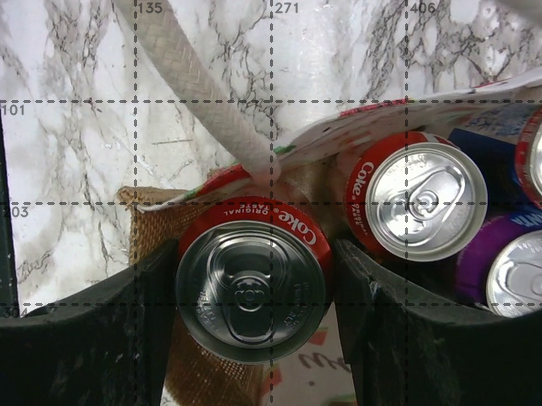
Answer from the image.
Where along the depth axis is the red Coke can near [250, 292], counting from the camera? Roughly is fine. Around 12 centimetres.
